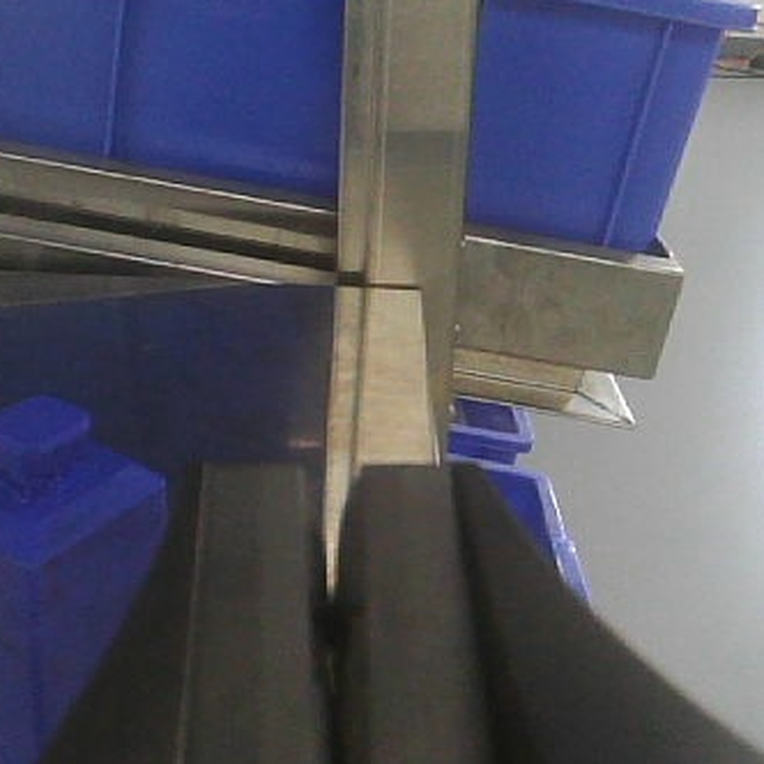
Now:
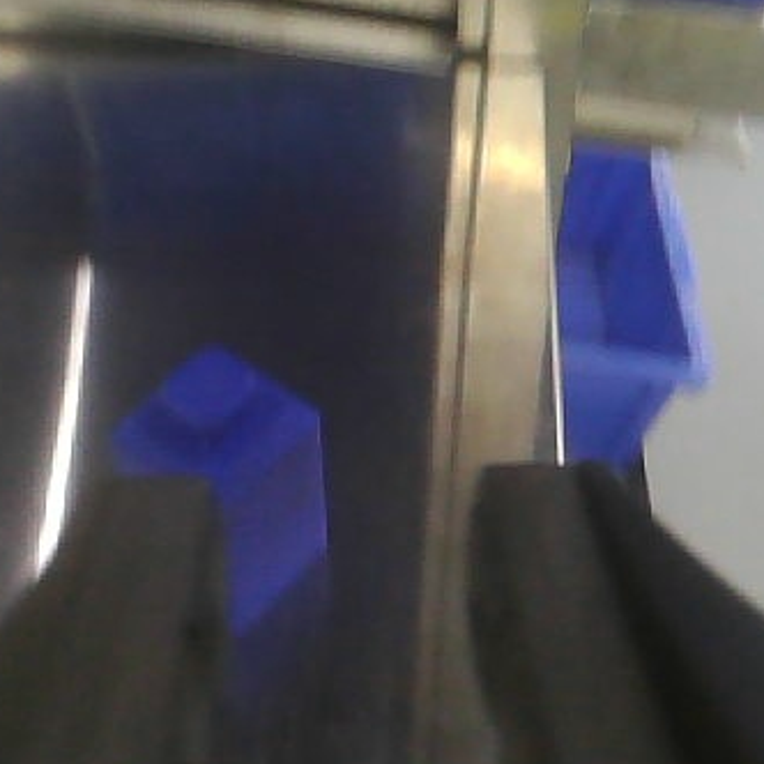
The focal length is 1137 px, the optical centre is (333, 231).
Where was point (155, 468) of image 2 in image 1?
out of view
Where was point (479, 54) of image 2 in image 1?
[360, 277]
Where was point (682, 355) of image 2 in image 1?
hidden
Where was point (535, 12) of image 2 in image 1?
[412, 234]
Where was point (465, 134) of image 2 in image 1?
[347, 338]
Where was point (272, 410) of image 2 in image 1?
[110, 465]
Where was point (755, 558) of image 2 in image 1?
out of view
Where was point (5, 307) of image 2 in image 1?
out of view
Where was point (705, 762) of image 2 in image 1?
on the gripper
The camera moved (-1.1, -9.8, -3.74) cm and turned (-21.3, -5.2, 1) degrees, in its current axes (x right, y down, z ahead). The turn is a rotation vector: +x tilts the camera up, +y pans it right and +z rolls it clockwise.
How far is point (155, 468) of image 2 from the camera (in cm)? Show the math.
In image 1: out of view, so can't triangulate
Depth ≈ 31.0 cm
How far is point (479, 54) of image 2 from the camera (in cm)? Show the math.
In image 1: (360, 277)
Lens distortion: small
Without the rotation = (360, 277) rotated by (21.3, 5.2, -1) degrees = (466, -163)
Disparity in y = -163 - 54 = -217 px
Pixels from centre = -163 - 231 = -394 px
Depth = (focal length × move down - pixels from centre × move ahead) / disparity = (1137 × (-9.8) - (-394) × (-3.74)) / (-217) = (-11142.6 - 1473.56) / (-217) = -12616.16 / (-217) = 58.1 cm
